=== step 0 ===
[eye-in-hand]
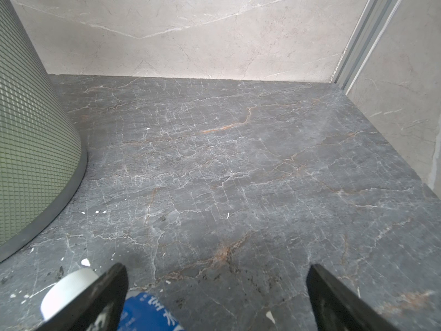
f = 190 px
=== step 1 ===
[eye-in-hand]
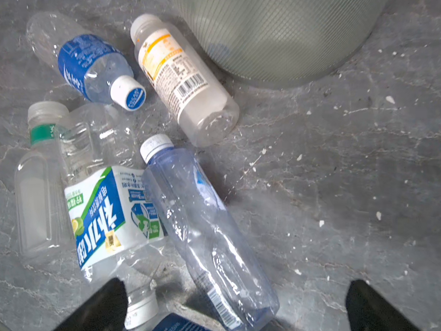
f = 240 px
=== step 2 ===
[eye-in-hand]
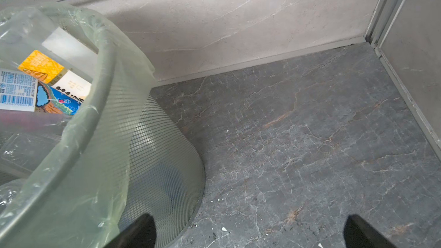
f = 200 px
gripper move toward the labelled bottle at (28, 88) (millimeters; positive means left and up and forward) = [259, 6, 160]
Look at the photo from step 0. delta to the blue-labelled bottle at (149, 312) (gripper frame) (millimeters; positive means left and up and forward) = [37, -26, -4]
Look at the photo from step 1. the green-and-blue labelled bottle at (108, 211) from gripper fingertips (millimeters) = 161
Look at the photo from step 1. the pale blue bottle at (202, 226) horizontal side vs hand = left
